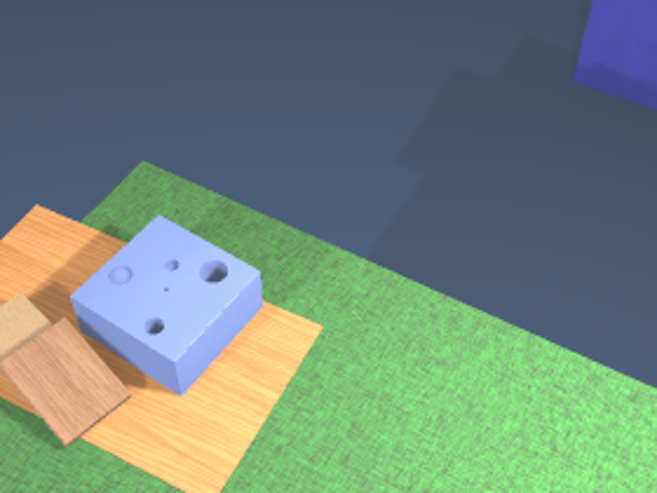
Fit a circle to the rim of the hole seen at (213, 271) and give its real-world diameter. 3.2 cm
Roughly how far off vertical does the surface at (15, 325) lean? 90°
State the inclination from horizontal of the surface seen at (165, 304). 0°
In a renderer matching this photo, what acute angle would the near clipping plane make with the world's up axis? 50°
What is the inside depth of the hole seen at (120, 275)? 0.4 cm
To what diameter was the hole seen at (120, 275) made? 2.7 cm
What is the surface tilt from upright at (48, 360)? 74°
